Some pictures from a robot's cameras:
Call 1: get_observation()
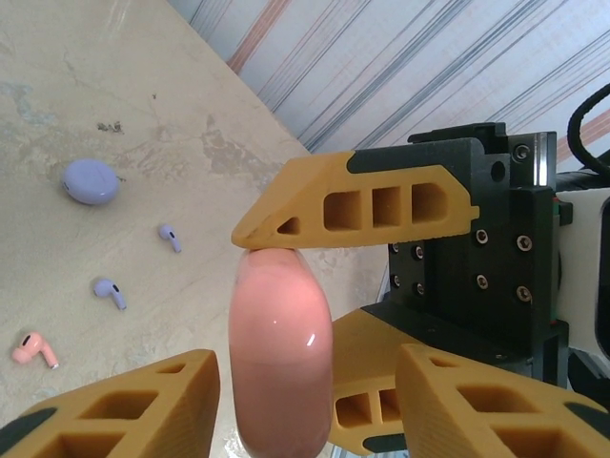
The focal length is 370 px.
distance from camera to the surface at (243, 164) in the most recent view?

0.57 metres

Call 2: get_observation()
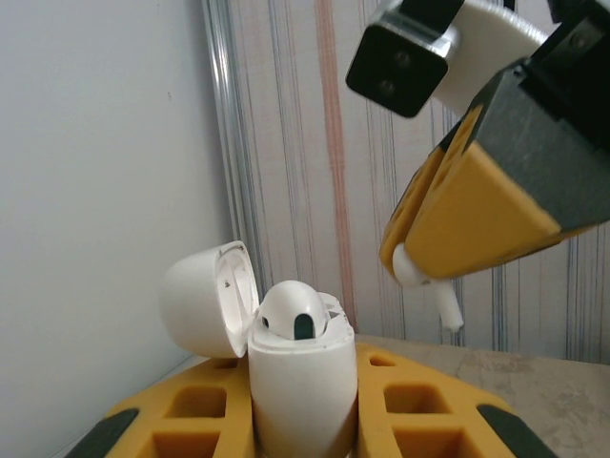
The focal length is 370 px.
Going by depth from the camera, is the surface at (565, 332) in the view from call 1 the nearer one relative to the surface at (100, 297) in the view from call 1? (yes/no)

yes

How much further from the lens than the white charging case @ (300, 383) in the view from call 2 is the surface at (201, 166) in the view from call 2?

0.82 metres

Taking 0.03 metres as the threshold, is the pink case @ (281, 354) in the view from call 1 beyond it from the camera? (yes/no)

yes

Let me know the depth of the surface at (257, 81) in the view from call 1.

0.76 metres

